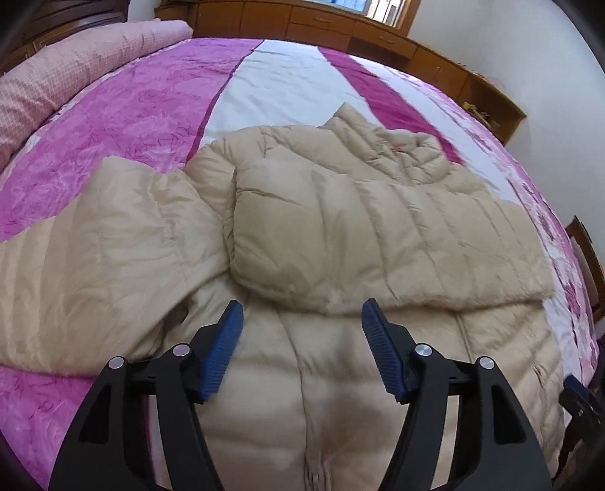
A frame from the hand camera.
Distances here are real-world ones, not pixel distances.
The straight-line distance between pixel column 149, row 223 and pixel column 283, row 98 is 32 centimetres.
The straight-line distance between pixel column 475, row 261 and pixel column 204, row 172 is 26 centimetres.
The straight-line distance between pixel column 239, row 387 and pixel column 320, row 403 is 4 centimetres.
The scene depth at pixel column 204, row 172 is 18 centimetres.
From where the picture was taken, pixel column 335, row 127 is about 25 centimetres away.
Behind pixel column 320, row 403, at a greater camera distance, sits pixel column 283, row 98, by 23 centimetres.
